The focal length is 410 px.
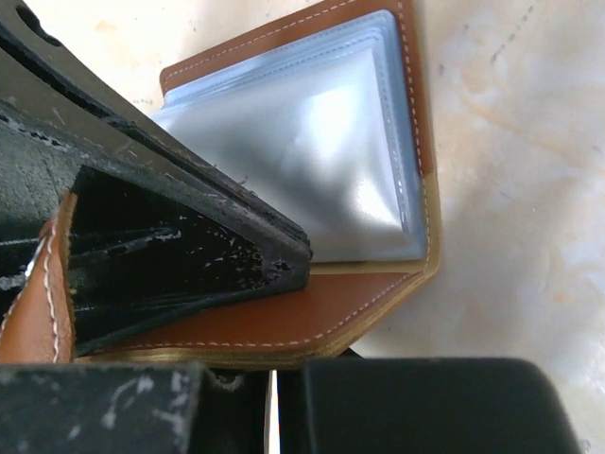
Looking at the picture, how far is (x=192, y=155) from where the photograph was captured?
94 millimetres

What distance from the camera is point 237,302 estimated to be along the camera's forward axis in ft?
0.343

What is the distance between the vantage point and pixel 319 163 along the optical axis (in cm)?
12.7

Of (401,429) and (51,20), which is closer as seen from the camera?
(401,429)

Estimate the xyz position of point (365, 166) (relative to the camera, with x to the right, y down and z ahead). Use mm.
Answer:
(18, -17, 120)

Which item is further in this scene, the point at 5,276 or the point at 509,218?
the point at 509,218

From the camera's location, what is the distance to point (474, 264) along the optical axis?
11.9cm

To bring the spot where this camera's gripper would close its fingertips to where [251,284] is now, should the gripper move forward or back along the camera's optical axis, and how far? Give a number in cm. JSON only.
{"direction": "back", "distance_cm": 4.5}

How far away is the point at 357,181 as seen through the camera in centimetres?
12.2

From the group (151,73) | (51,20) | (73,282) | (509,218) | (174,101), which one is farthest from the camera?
(51,20)

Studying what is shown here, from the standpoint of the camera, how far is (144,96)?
7.33 inches

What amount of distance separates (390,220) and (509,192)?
3.3cm

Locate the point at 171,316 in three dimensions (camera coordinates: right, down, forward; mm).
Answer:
(-32, 22, 97)

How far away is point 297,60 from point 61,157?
0.083 meters

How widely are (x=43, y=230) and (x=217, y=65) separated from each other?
0.099m

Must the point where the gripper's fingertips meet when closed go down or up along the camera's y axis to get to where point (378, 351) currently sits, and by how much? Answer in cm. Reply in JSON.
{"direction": "down", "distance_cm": 2.0}

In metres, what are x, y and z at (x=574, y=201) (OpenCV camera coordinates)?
(0.069, -0.006, 0.106)

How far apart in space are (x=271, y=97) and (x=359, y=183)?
4.1 cm

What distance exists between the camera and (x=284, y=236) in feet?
0.330

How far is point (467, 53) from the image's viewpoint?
11.6cm

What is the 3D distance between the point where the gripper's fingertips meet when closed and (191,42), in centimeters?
10.7

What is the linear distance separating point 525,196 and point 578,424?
0.062 metres

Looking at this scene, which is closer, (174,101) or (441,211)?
(441,211)

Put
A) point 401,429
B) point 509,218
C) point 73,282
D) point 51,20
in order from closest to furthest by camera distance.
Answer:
point 401,429, point 73,282, point 509,218, point 51,20

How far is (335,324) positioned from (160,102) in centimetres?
14.2

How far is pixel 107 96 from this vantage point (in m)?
0.084

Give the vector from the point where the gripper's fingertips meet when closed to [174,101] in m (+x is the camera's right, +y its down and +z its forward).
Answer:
(-0.042, -0.071, 0.012)
